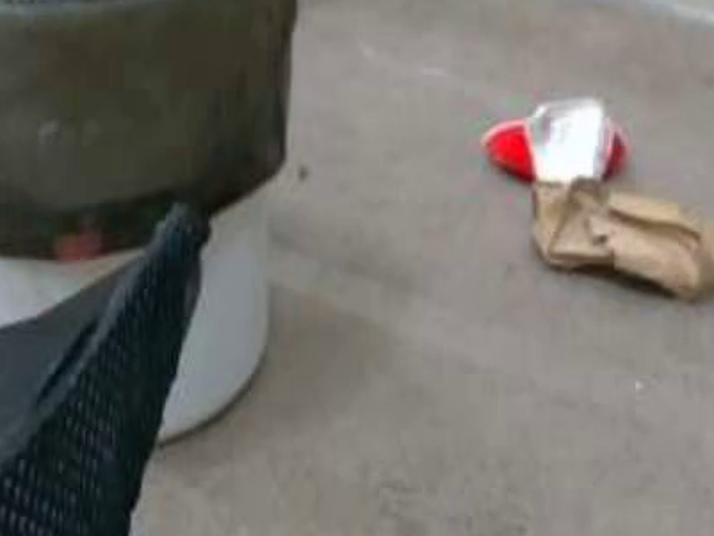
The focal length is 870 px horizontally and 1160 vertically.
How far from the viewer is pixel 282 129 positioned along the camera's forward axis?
669 millimetres

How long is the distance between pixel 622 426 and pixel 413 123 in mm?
476

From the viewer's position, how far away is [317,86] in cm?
114.0

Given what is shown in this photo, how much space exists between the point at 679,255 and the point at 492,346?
19.1 centimetres

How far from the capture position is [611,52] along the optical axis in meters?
1.259

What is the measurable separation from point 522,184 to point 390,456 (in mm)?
383

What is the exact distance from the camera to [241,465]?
2.136 ft

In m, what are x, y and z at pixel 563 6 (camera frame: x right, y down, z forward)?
(0.339, -0.323, 1.402)

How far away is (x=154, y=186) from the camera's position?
1.875 ft

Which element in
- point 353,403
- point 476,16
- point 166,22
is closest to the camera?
point 166,22

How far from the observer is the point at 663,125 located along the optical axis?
1.073 meters

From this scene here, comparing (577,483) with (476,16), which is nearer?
(577,483)

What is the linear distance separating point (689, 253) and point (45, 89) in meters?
0.541

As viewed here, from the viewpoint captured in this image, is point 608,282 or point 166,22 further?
point 608,282

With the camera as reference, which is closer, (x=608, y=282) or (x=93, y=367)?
(x=93, y=367)

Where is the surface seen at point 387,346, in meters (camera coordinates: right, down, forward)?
(0.028, 0.050, 0.750)

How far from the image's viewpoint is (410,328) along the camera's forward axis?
2.512 ft

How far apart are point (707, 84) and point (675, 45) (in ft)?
0.397

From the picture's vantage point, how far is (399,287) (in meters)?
0.813

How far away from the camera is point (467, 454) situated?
0.650 metres

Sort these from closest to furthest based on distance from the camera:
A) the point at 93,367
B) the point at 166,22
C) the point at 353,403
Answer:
the point at 93,367
the point at 166,22
the point at 353,403

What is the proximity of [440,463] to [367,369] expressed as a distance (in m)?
0.110

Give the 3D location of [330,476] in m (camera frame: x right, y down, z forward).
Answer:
(-0.017, 0.112, 0.641)
